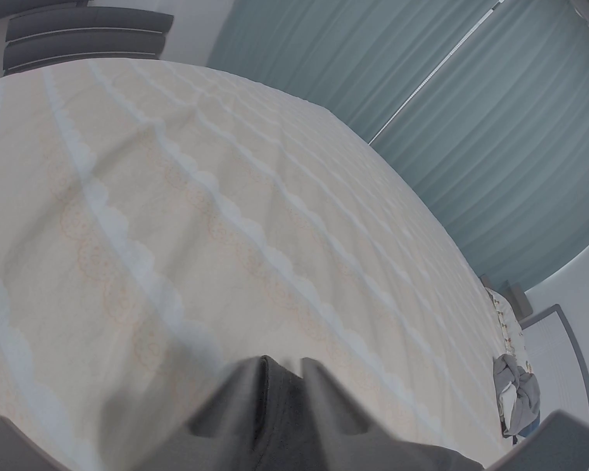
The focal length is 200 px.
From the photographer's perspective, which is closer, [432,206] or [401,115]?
[401,115]

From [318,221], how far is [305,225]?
0.023 m

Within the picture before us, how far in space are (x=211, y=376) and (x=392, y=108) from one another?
58.77 inches

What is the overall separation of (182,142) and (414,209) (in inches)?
26.50

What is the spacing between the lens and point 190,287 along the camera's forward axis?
0.097 m

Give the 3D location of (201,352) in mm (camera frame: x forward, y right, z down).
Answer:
(80, -44, 55)

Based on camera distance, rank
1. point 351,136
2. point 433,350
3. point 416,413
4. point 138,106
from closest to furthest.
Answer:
1. point 416,413
2. point 138,106
3. point 433,350
4. point 351,136

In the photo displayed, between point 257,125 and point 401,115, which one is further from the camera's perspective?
point 401,115

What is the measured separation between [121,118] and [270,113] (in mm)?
296

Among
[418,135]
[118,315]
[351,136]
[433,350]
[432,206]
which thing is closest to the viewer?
[118,315]

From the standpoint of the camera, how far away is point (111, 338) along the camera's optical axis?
0.059m

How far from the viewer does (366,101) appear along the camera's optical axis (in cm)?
115.9

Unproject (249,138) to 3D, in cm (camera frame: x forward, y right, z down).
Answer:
(24.3, -5.6, -12.5)

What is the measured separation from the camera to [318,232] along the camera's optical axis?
0.637 feet

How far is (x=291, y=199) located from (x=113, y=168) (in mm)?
157

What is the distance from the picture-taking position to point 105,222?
0.086 m

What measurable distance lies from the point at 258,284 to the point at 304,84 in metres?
1.644

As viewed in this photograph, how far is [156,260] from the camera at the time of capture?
0.306 feet

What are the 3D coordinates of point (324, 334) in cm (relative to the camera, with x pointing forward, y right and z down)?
(12.7, 2.1, 6.7)

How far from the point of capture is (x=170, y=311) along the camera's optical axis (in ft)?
0.271

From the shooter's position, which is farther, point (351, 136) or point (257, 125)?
point (351, 136)

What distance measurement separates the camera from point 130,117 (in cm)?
15.2

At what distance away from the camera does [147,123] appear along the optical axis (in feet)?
0.514
